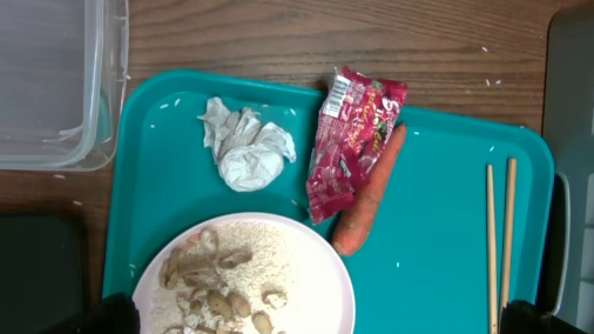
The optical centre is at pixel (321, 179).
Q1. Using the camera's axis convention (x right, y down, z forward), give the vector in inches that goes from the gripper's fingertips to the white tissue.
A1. [-2.1, -2.3, 8.0]

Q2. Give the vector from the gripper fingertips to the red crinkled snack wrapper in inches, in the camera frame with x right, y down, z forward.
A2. [1.4, -3.7, 8.7]

